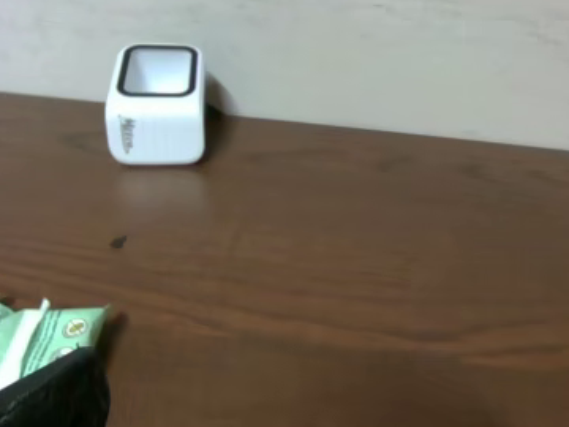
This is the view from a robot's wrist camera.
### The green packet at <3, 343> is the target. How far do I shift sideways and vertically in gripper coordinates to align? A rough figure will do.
7 inches to the left; 4 inches down.

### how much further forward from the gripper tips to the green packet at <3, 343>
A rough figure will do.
5 inches.

